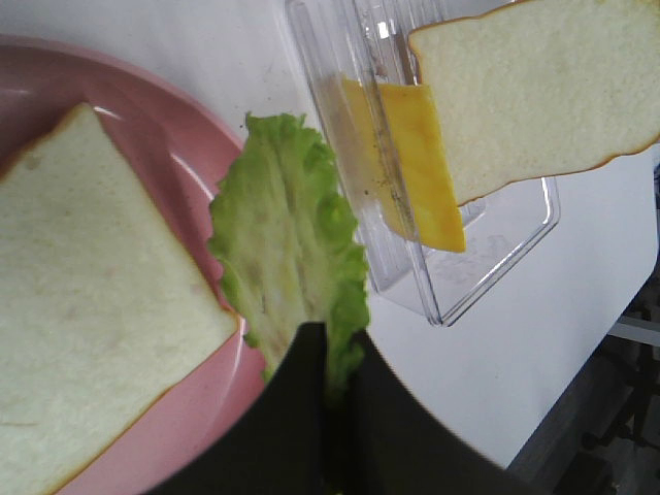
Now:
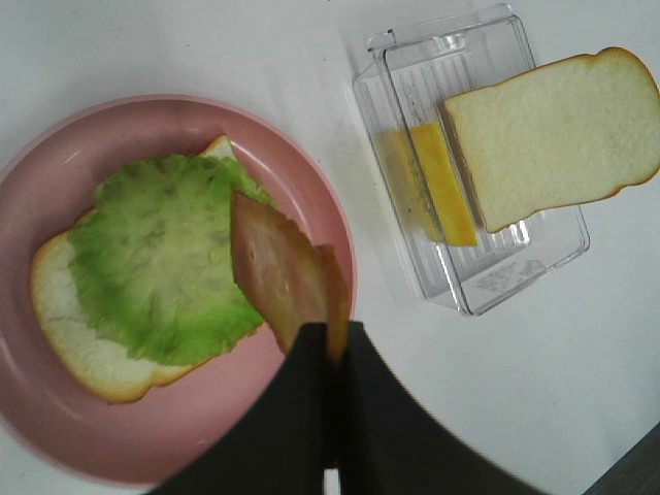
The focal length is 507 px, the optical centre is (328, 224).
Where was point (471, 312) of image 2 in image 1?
[441, 322]
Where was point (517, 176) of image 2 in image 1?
[492, 140]
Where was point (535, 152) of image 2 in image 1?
[518, 109]
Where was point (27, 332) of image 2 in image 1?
out of view
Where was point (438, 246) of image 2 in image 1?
[408, 244]
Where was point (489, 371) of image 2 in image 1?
[440, 360]
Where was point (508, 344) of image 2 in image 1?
[459, 326]
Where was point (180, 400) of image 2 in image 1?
out of view
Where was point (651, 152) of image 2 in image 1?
[654, 116]
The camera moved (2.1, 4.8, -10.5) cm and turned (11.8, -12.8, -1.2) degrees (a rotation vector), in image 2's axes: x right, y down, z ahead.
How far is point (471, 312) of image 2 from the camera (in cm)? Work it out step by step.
Match in image 1: (441, 322)
Lens distortion: small
Corrected for the turn = (441, 322) rotated by (-11.8, 12.8, 1.2) degrees = (578, 455)
Parallax in y = 455 - 312 = 143 px
Pixels from centre = 455 - 224 = 231 px
Depth = (focal length * move down - pixels from centre * move ahead) / parallax = (507 * 4.8 - 231 * (-10.5)) / 143 = (2433.6 - (-2425.5)) / 143 = 4859.1 / 143 = 34.0 cm
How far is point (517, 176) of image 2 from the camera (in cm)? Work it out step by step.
Match in image 1: (492, 140)
Lens distortion: small
Corrected for the turn = (492, 140) rotated by (-11.8, 12.8, 1.2) degrees = (627, 247)
Parallax in x = 627 - 517 = 110 px
Pixels from centre = 627 - 328 = 299 px
Depth = (focal length * move right - pixels from centre * move ahead) / parallax = (507 * 2.1 - 299 * (-10.5)) / 110 = (1064.7 - (-3139.5)) / 110 = 4204.2 / 110 = 38.2 cm
